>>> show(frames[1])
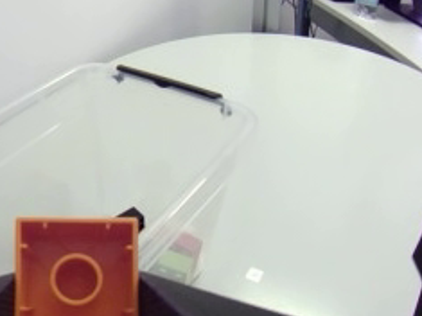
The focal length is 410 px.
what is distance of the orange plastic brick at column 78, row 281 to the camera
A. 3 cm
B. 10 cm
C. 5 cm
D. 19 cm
B. 10 cm

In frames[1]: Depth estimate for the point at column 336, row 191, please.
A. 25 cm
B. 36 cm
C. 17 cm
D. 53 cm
D. 53 cm

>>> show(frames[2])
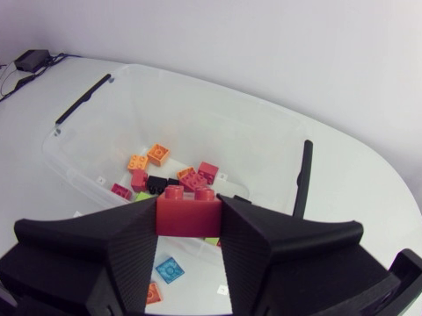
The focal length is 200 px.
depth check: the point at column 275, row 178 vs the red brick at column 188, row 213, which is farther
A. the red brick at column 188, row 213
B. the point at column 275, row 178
B. the point at column 275, row 178

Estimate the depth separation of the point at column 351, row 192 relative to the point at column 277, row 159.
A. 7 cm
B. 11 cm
B. 11 cm

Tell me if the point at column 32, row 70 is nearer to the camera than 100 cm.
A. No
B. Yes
B. Yes

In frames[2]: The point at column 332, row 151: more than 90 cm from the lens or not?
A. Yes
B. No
B. No

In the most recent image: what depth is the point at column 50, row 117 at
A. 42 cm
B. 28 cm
A. 42 cm

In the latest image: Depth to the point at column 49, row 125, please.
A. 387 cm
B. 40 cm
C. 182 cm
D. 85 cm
B. 40 cm

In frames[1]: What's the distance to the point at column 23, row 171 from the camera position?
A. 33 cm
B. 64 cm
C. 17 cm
A. 33 cm

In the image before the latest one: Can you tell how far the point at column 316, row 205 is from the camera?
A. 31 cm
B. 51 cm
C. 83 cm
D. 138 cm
B. 51 cm

